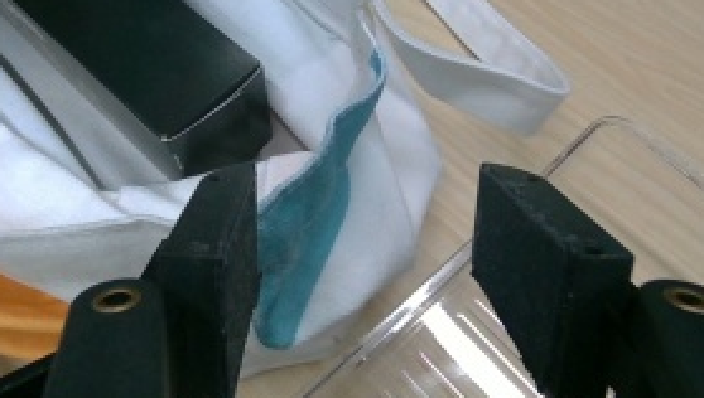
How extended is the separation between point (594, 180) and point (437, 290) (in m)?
0.102

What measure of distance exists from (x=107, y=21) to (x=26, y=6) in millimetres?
36

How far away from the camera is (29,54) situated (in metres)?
0.265

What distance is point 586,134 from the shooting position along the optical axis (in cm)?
28.3

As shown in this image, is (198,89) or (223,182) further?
(198,89)

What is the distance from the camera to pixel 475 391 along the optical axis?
214 millimetres

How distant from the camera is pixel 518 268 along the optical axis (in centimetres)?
8.8

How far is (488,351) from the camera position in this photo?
22.2 cm

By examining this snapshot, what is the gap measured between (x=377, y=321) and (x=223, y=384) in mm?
150

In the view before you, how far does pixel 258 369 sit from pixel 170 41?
0.129 meters

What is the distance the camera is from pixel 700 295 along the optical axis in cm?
7.1

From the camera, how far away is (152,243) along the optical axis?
0.462ft

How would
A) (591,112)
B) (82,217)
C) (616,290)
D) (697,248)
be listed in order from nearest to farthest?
(616,290), (82,217), (697,248), (591,112)

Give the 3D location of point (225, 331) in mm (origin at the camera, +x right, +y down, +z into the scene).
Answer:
(-17, 18, 75)

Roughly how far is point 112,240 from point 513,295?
0.333ft

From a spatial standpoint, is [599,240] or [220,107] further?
[220,107]

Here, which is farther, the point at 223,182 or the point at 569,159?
the point at 569,159

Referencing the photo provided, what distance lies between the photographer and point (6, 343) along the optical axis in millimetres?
172

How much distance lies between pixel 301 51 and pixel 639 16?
0.743ft

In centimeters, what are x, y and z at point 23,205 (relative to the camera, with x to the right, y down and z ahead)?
(-11.8, 0.2, 19.0)

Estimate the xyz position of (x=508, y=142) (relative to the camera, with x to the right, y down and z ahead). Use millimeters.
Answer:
(77, -28, 275)

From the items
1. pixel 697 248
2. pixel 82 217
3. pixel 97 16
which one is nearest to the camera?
pixel 82 217

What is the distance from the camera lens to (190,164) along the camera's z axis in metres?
0.209
